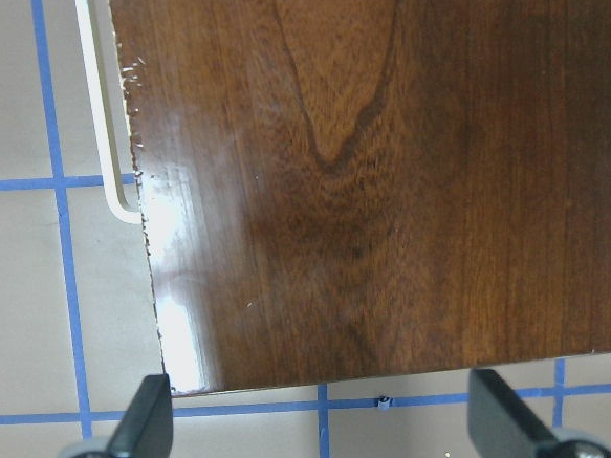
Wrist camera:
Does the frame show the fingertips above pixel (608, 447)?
yes
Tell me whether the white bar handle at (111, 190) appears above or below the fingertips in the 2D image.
above
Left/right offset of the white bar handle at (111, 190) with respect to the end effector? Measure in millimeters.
121 left
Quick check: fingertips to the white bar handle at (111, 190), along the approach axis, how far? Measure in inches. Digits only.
6.2
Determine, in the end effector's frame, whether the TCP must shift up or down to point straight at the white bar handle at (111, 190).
up
